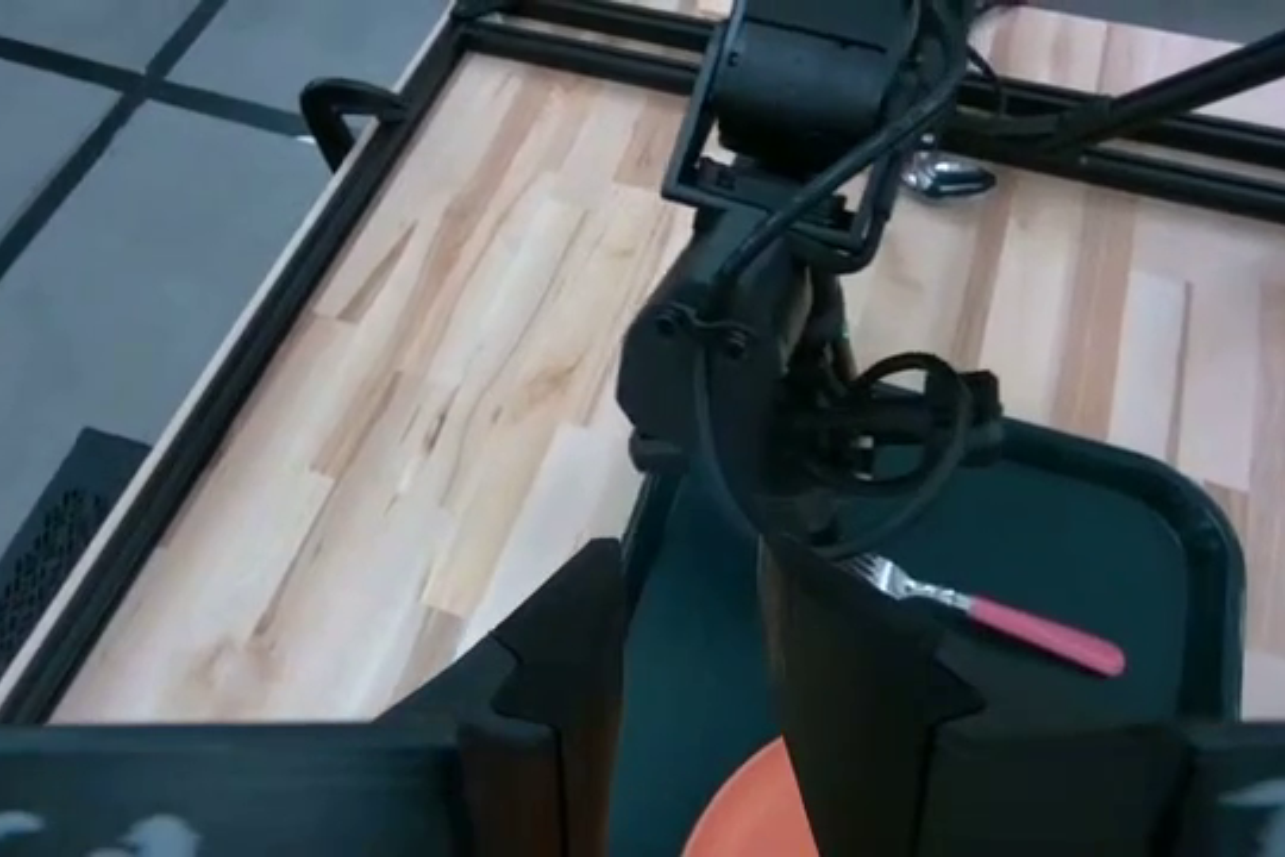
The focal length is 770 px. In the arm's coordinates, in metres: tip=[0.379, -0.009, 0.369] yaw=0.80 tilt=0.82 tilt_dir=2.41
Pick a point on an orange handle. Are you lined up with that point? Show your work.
Orange handle: pixel (1041, 632)
Spot straight below the gripper: (661, 768)
Gap right in the picture ~ 0.227 m
Gap up in the picture ~ 0.072 m
Picture right, in the arm's axes = (cos(yaw), sin(yaw)) = (cos(0.80), sin(0.80)) = (0.697, 0.717)
Picture up, in the arm's axes = (-sin(yaw), cos(yaw)) = (-0.717, 0.697)
Move = gap right * picture right + gap up * picture up = 0.227 * (0.697, 0.717) + 0.072 * (-0.717, 0.697) = (0.107, 0.213) m
Goal = tip + move = (0.379, -0.009) + (0.107, 0.213) = (0.486, 0.204) m
Length of the move = sqrt(0.107**2 + 0.213**2) = 0.238 m
Lined up (within 0.02 m)? 0.238 >= 0.02, so no
